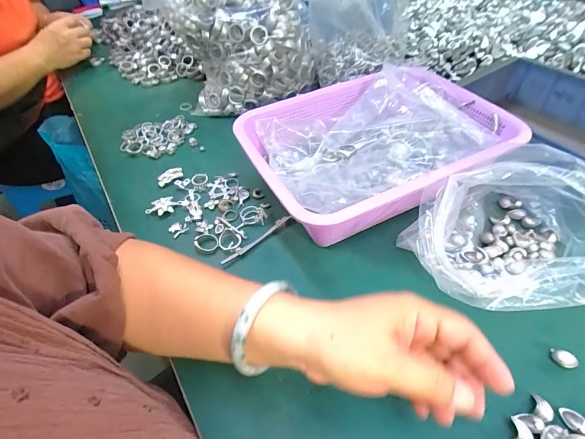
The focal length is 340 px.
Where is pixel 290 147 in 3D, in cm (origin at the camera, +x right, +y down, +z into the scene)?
(-0.3, -9.7, 45.8)

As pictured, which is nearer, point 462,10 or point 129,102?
point 129,102

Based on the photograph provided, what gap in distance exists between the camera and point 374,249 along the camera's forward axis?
1.262 feet

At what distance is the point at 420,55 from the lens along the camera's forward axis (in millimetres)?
684

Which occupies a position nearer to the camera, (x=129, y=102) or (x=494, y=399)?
(x=494, y=399)

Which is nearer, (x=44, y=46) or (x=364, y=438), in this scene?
(x=364, y=438)

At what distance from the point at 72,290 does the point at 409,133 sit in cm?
39.3

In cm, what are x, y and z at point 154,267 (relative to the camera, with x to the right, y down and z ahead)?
(-11.1, 3.8, 27.0)

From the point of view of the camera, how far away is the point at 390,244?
385 mm

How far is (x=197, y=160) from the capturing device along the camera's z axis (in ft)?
1.682

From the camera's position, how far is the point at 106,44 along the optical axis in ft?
2.677

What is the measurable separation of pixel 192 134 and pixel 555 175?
48.0 cm

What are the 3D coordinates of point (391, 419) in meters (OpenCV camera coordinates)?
(0.079, 0.159, 0.268)

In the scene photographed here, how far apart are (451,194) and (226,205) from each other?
26.4cm

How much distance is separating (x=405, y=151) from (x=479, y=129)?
0.281ft

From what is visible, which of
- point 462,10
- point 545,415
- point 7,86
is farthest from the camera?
point 462,10

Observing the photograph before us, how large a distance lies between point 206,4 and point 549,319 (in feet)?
1.906

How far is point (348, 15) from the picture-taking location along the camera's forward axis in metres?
0.565

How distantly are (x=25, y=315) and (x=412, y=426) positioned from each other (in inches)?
10.74

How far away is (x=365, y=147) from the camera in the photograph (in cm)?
44.2

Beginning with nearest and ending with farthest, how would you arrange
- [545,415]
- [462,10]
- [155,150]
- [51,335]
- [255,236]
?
[51,335]
[545,415]
[255,236]
[155,150]
[462,10]

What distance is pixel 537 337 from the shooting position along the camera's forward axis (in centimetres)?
30.1

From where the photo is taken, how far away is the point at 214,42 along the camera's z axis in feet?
1.690
